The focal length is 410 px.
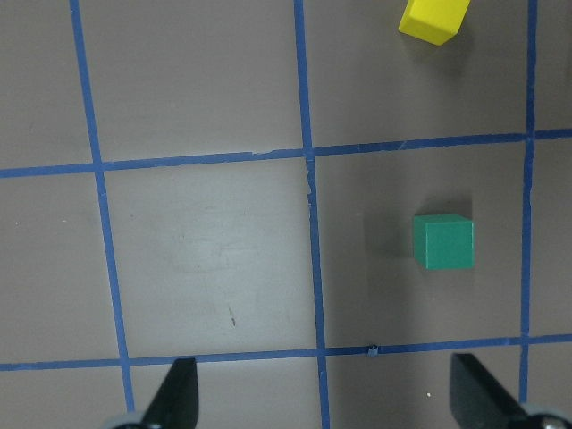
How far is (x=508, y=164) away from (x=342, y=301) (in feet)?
0.79

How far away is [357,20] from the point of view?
0.44 m

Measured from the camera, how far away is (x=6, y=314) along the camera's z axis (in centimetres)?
50.2

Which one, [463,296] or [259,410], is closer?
[463,296]

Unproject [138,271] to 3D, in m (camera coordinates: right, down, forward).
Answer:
(-0.178, 0.068, 0.488)

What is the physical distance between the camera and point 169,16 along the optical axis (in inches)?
17.34

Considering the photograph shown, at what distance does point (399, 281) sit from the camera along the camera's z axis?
48.1cm

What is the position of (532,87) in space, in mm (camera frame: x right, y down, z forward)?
(260, -136, 442)

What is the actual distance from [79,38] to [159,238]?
0.766ft

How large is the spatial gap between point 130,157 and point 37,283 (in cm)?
19.4

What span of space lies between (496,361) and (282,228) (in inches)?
11.89

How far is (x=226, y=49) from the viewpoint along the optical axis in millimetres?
444

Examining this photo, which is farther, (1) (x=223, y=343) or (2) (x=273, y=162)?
(1) (x=223, y=343)

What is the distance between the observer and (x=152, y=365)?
507mm

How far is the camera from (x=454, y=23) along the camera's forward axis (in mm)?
390

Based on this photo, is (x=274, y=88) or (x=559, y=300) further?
(x=559, y=300)

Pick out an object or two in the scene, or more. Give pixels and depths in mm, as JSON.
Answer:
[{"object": "green block", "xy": [442, 240], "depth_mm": 426}, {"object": "yellow block", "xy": [433, 20], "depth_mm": 390}]

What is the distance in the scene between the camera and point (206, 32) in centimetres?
44.2
